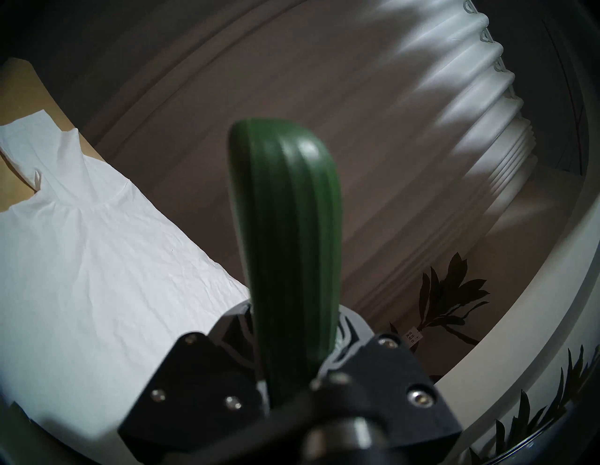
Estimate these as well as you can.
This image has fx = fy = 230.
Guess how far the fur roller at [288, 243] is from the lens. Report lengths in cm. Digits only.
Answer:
6.1
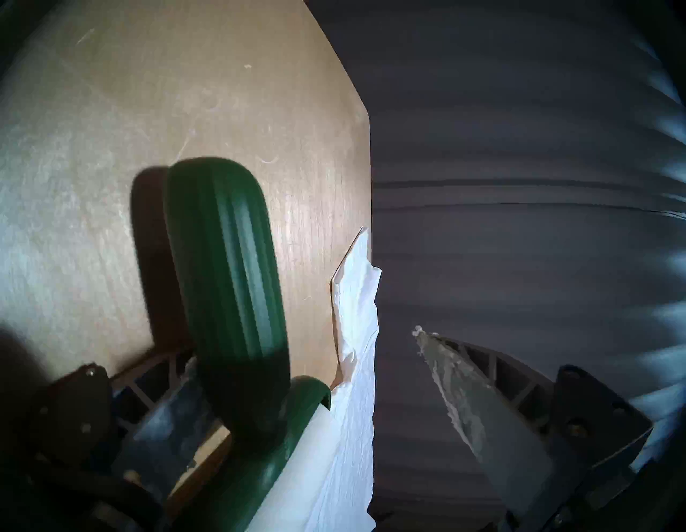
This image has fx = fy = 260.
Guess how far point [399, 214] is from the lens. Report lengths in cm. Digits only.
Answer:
98.1
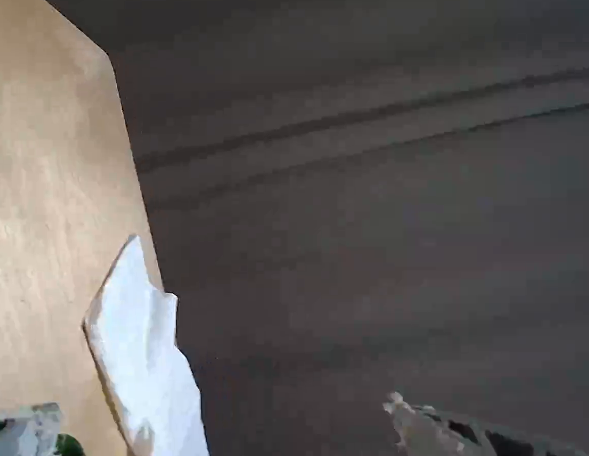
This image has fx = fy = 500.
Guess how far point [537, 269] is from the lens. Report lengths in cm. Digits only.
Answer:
113.3
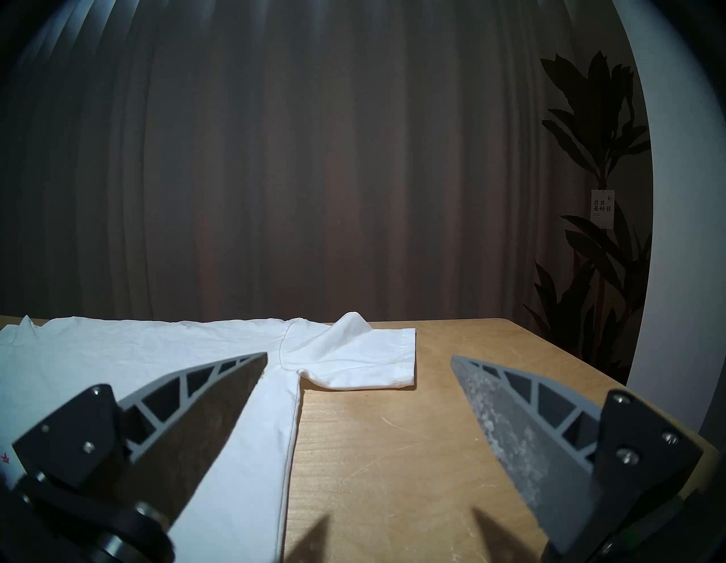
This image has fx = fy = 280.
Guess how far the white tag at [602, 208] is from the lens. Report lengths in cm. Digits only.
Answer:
76.7
